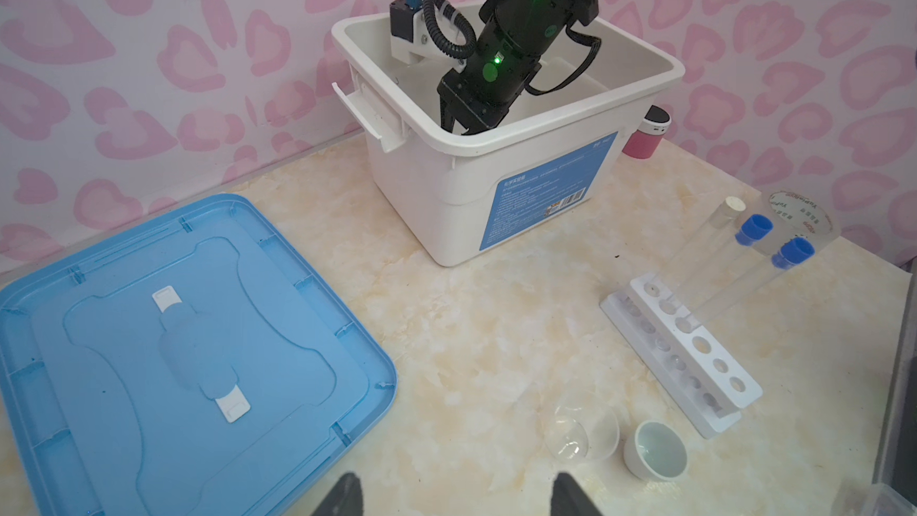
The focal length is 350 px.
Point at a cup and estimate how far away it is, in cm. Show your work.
Pixel: (654, 445)
Edge pixels: (638, 476), (675, 431)
Size in pixels = √((675 - 638)² + (476 - 431)²) = 58 px
Physical size ≈ 4.9 cm
Depth = focal length · physical size / size in pixels = 350 · 4.9 / 58 = 29.6 cm
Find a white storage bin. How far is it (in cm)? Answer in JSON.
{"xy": [471, 189], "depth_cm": 31.7}
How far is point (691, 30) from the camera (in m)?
0.587
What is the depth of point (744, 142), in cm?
60.9
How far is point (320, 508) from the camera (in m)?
0.079
